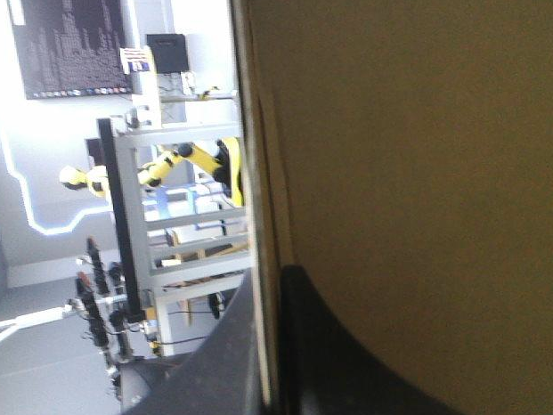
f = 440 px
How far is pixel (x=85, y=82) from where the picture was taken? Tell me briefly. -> About 4.17 meters from the camera.
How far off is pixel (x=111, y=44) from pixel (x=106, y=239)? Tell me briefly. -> The distance is about 1.95 meters.
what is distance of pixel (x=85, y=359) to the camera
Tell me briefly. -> The depth is 3.50 meters.
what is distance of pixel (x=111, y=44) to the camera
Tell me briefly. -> About 4.17 meters.
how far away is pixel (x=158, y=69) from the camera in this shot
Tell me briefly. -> It's 3.87 meters away.
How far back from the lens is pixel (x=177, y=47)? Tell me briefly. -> Approximately 3.88 meters.
